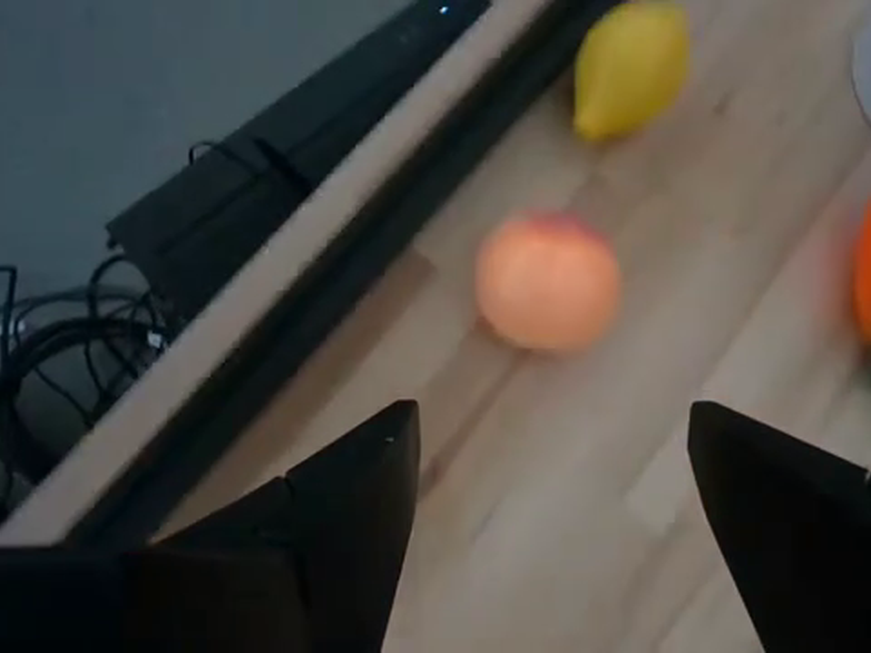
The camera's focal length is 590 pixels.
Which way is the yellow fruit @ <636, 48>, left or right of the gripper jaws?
Right.

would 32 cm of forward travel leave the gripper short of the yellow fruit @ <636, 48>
No.

